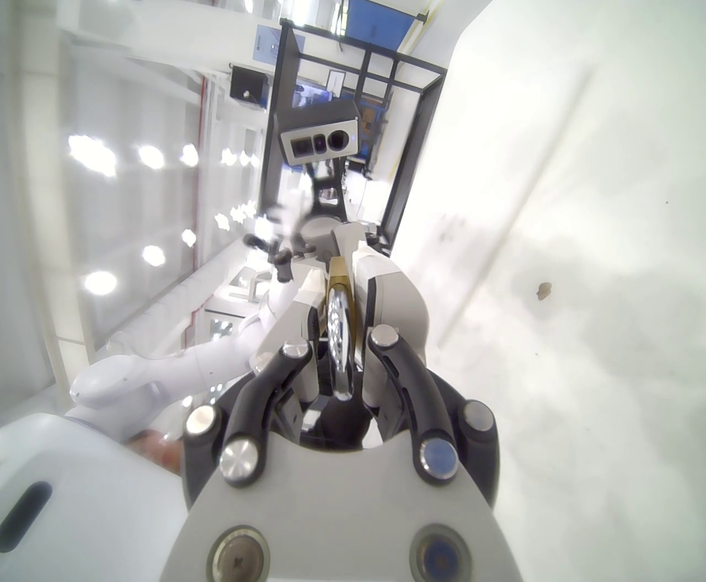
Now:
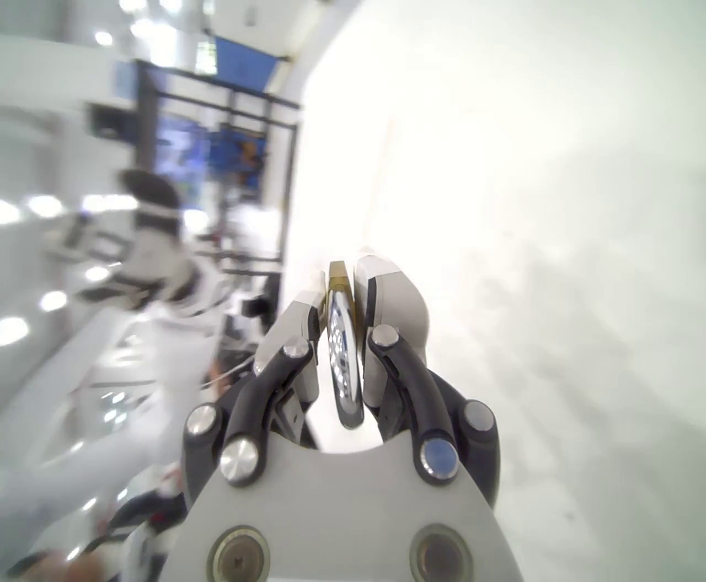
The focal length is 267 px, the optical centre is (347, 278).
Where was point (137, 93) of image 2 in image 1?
[277, 54]
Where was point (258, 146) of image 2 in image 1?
[378, 112]
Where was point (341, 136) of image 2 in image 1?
[499, 93]
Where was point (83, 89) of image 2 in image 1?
[227, 51]
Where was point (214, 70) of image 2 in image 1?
[343, 32]
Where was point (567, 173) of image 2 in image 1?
out of view
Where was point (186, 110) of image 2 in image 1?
[316, 73]
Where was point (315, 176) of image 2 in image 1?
[453, 139]
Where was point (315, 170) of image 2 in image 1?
[455, 133]
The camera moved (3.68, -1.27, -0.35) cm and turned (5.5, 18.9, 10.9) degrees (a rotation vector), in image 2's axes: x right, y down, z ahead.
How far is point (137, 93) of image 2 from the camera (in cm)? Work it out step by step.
In image 1: (277, 54)
Lens distortion: too large to triangulate
Depth ≈ 89.1 cm
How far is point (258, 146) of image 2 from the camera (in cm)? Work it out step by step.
In image 1: (378, 112)
Lens distortion: small
With the camera's turn undone = (378, 112) rotated by (-5.5, -18.9, -10.9) degrees = (261, 146)
Disparity in x = 261 − 258 = 3 px, too small to triangulate
Depth ≈ 394.5 cm
